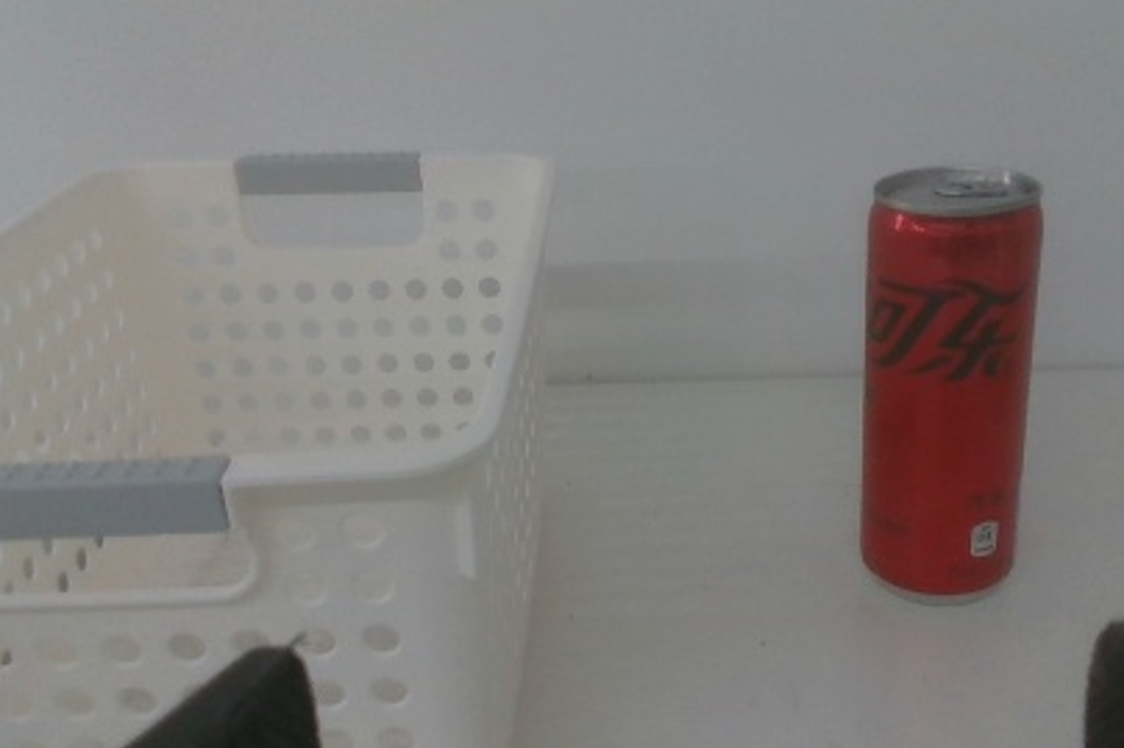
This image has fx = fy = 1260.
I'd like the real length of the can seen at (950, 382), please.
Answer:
Best guess, 14.8 cm.
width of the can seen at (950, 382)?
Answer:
5.2 cm or so.
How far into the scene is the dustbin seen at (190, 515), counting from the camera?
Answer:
26.5 cm.
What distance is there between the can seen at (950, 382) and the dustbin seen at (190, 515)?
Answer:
Best guess: 23.7 cm.
